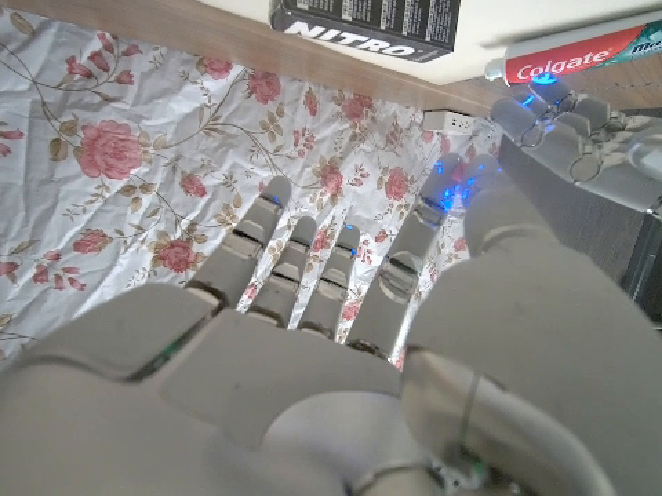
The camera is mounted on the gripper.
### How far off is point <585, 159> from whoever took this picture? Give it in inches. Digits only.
6.6

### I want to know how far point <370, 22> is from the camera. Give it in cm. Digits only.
20.6

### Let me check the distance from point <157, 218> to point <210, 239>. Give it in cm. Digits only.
8.7

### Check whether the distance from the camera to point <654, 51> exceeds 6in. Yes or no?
Yes.

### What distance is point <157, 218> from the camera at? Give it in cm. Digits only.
53.1

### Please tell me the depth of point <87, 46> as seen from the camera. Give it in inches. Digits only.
17.3

